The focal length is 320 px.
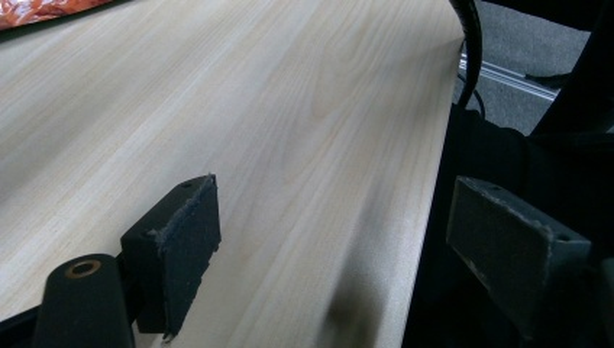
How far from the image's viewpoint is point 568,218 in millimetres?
239

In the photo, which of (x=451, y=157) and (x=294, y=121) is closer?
(x=294, y=121)

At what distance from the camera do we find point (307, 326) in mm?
119

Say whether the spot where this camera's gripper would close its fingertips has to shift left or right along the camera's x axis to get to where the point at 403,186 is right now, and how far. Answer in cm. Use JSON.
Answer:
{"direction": "right", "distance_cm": 3.8}

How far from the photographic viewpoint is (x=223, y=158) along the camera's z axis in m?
0.153

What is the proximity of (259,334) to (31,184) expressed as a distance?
0.118m

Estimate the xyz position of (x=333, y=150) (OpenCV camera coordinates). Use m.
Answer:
(0.014, -0.012, 0.162)

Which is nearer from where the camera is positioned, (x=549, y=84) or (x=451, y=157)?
(x=451, y=157)

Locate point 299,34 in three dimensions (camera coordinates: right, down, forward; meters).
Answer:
(-0.005, -0.092, 0.207)

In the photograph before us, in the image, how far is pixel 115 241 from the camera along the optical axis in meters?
0.128

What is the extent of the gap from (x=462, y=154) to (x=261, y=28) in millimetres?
188

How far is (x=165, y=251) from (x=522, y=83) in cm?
140.7

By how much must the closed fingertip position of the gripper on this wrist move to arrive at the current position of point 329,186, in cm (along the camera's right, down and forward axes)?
(0.1, -0.2, 3.8)

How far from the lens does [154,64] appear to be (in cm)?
17.9

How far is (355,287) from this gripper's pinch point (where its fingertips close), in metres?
0.043

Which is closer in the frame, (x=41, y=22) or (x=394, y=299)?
(x=394, y=299)

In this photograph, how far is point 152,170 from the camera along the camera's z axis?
14.5cm

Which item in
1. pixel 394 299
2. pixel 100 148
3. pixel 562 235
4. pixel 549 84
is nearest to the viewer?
pixel 562 235

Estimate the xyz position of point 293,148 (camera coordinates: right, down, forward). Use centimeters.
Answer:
(-0.7, -1.3, 16.0)

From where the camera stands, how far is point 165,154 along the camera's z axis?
0.151 m

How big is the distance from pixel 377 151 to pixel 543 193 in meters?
0.178

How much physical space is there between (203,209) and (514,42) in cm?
156.9

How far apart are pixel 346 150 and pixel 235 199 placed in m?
0.062

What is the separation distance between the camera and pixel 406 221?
147 mm

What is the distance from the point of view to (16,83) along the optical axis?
0.162 meters

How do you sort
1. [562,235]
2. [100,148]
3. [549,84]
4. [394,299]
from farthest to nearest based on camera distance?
[549,84], [100,148], [394,299], [562,235]

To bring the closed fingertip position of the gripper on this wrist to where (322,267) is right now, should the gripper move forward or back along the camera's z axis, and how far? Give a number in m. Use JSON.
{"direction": "forward", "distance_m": 0.018}
